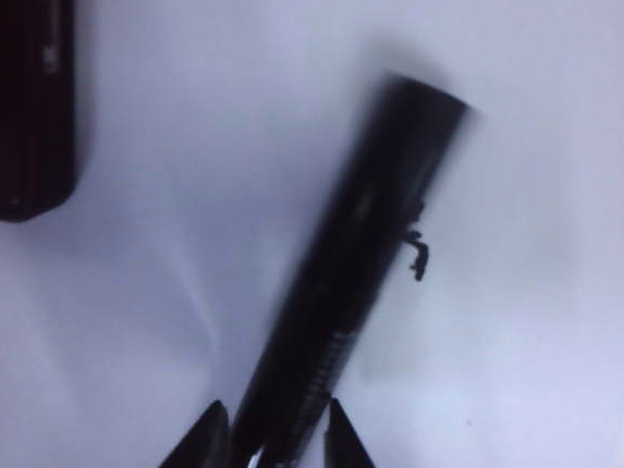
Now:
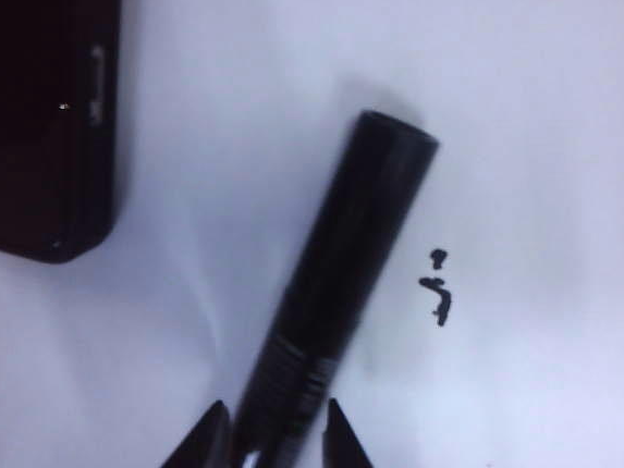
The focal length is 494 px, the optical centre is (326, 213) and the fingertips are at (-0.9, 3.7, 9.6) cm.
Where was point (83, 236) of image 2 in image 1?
[42, 193]
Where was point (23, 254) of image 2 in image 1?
out of view
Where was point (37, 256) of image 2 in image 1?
out of view
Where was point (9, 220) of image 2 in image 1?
out of view
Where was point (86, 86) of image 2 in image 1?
[39, 29]
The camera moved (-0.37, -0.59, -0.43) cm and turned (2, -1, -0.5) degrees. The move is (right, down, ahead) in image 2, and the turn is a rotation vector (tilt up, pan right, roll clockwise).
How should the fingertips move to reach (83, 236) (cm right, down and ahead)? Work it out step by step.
Same point in image 1: (42, 193)
Lens distortion: small
Without the rotation = (42, 193) rotated by (-2, 1, 0.5) degrees = (54, 208)
Parallax in x = 54 - 83 = -29 px
Pixels from centre = 54 - 326 = -272 px
Depth = (focal length * move right - pixels from centre * move ahead) / parallax = (494 * (-0.37) - (-272) * (-0.43)) / (-29) = (-182.78 - 116.96) / (-29) = -299.74 / (-29) = 10.3 cm
Right of the camera = (x - centre x) * depth / focal length = (83 - 326) * 10.3 / 494 = -5.1 cm
Down from the camera = (y - centre y) * depth / focal length = (236 - 213) * 10.3 / 494 = 0.5 cm
From the fingertips = (right, down, depth) - fingertips = (-5.1, 0.5, 10.3) - (-0.9, 3.7, 9.6) = (-4.2, -3.2, 0.7) cm
Between the fingers? no
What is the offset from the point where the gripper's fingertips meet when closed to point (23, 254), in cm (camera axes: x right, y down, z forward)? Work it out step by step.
Same point in image 1: out of view, so can't triangulate
Depth ≈ 10.7 cm
Right of the camera = (x - centre x) * depth / focal length = (23 - 326) * 10.7 / 494 = -6.6 cm
Down from the camera = (y - centre y) * depth / focal length = (254 - 213) * 10.7 / 494 = 0.9 cm
From the fingertips = (right, down, depth) - fingertips = (-6.6, 0.9, 10.7) - (-0.9, 3.7, 9.6) = (-5.7, -2.8, 1.1) cm
Between the fingers? no
